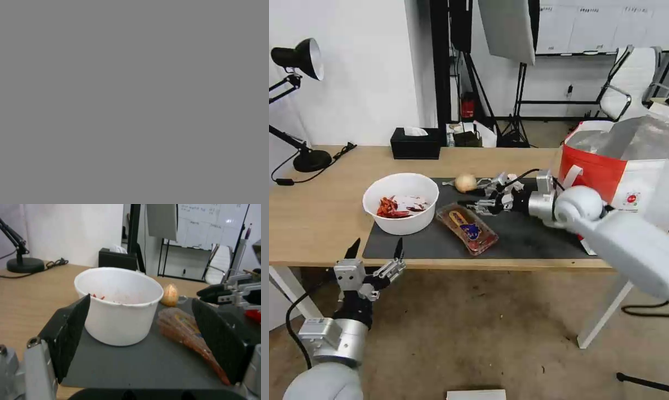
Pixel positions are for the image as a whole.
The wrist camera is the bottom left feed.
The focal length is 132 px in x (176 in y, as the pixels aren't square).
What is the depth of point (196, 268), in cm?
318.5
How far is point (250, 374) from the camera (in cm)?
7.1
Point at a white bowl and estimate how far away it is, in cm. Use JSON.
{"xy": [120, 312], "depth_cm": 26.4}
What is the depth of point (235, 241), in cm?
284.9
